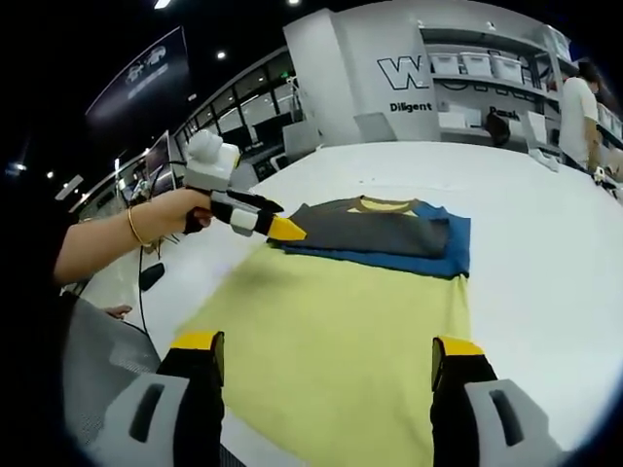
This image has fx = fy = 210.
The real-world distance between the spot at <321, 91> and the spot at <249, 109> is approximately 2.08 meters.
The real-world distance between the spot at <326, 249> and the spot at <249, 75> is approximately 4.34 meters.
The real-world distance between the spot at <338, 77> and the spot at <236, 290> is approximately 2.61 meters.
From the viewpoint of this photo, the spot at <338, 77> is 1.85 meters away.
